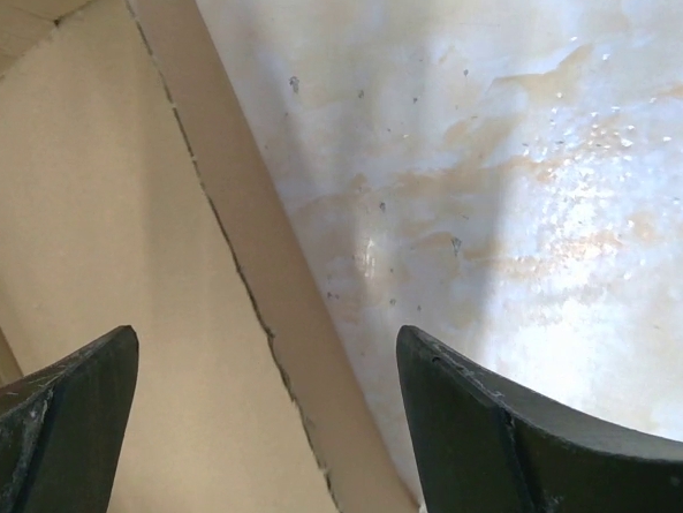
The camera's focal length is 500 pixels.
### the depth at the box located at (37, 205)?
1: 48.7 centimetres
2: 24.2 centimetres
2

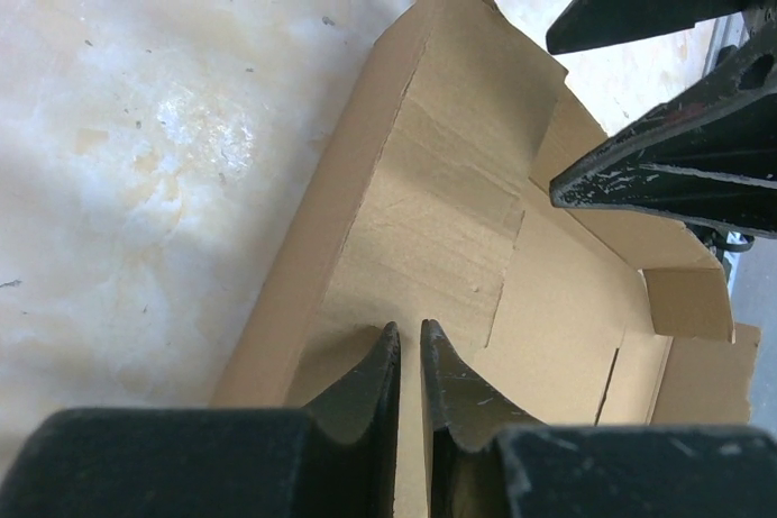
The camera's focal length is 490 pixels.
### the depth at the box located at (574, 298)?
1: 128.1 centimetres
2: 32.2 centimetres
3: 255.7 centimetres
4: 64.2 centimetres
2

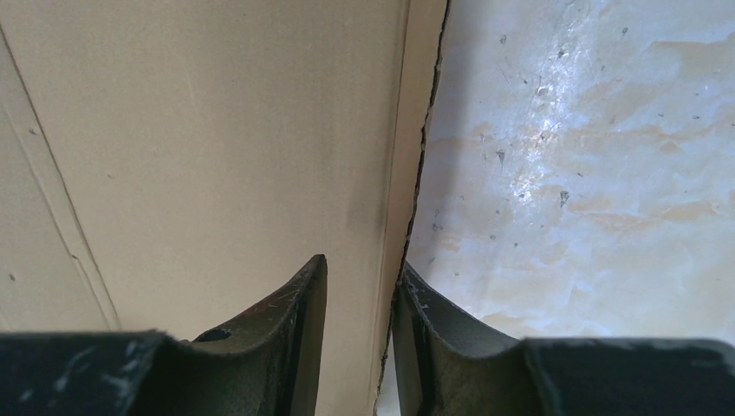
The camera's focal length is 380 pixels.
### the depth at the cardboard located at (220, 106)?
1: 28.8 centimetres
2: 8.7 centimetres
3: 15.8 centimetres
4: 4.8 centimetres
3

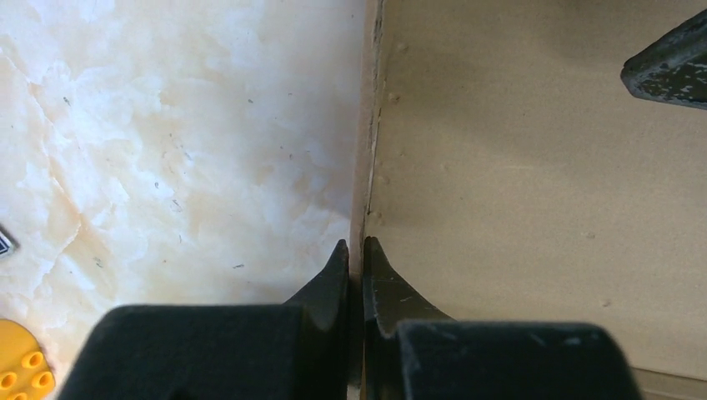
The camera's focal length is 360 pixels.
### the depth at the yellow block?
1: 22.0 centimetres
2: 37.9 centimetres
1

